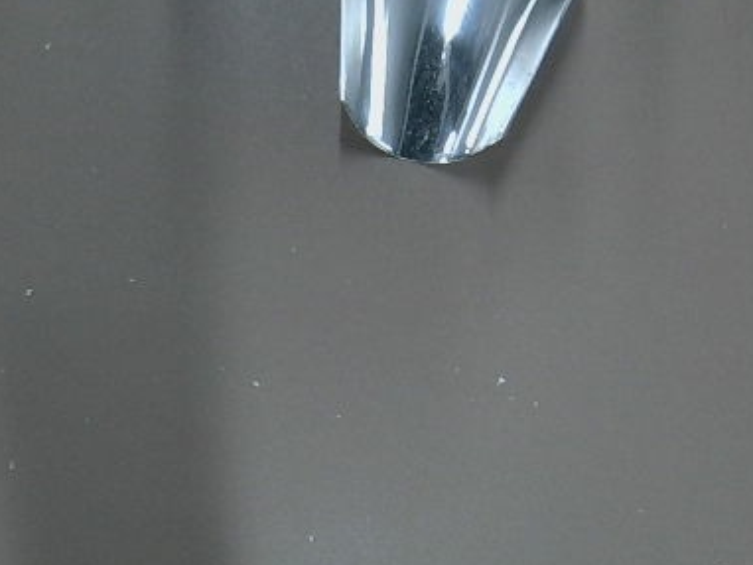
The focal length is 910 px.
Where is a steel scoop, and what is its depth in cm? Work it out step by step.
Pixel: (464, 10)
Opposite edges: (338, 23), (562, 23)
Apparent span = 562 − 338 = 224 px
True span ≈ 8.8 cm
Depth = focal length × true span / apparent span = 910 × 8.8 / 224 = 35.8 cm
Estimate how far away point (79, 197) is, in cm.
38.2
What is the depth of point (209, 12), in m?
0.380
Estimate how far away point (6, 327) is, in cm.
38.3
